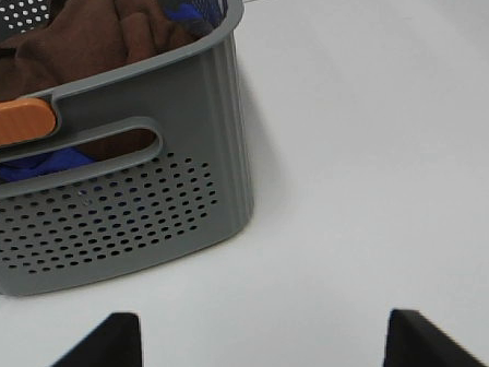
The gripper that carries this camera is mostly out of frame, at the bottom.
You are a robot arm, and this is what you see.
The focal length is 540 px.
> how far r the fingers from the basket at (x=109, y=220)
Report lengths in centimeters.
approx. 28.1 cm
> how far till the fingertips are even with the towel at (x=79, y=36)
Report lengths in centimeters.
approx. 33.9 cm
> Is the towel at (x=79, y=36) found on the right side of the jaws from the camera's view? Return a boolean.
false
